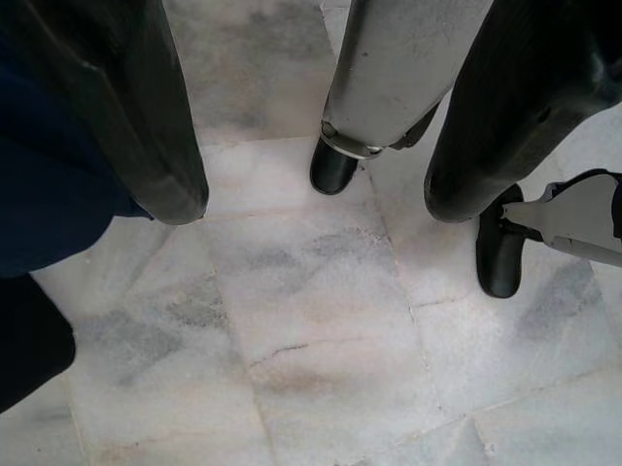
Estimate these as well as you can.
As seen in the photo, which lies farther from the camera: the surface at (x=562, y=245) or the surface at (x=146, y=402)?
Farther: the surface at (x=146, y=402)
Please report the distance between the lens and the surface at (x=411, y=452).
It's about 602 millimeters away.
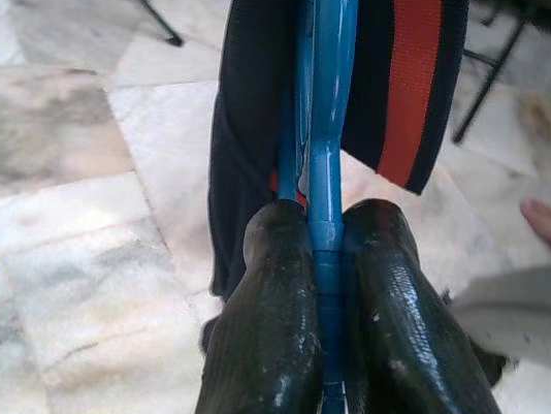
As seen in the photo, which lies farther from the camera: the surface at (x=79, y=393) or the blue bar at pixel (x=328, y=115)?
Farther: the surface at (x=79, y=393)
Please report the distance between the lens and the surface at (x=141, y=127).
It's about 917 millimeters away.
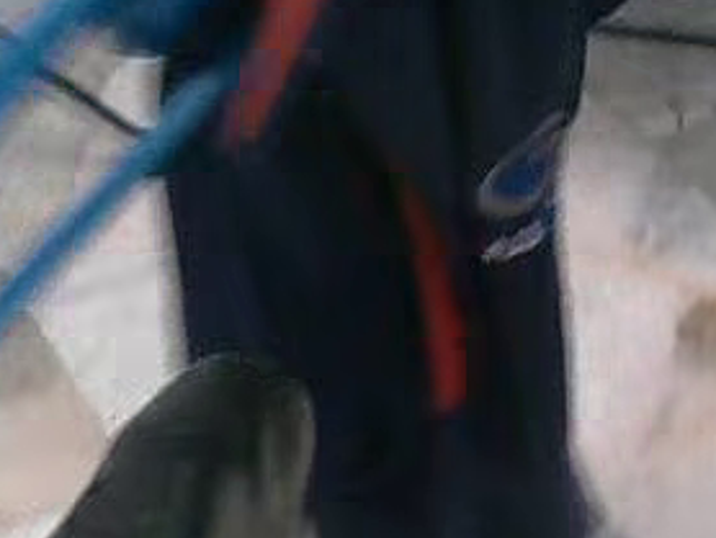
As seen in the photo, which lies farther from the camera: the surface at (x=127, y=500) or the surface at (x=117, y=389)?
Farther: the surface at (x=117, y=389)
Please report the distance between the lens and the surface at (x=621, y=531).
It's about 831 millimeters away.
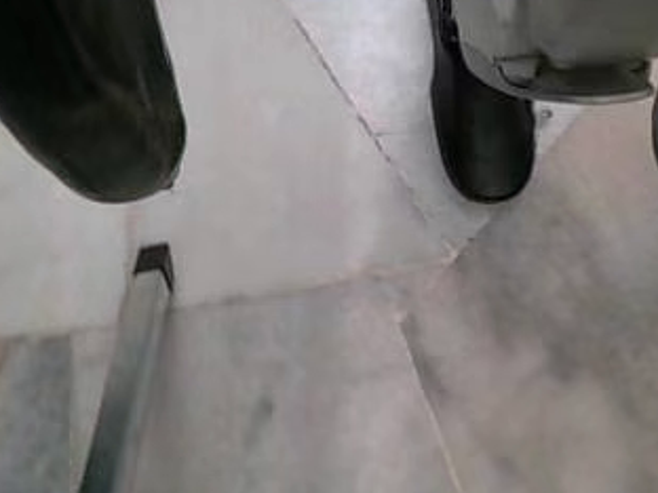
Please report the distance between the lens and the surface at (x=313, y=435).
It's about 607 millimeters away.
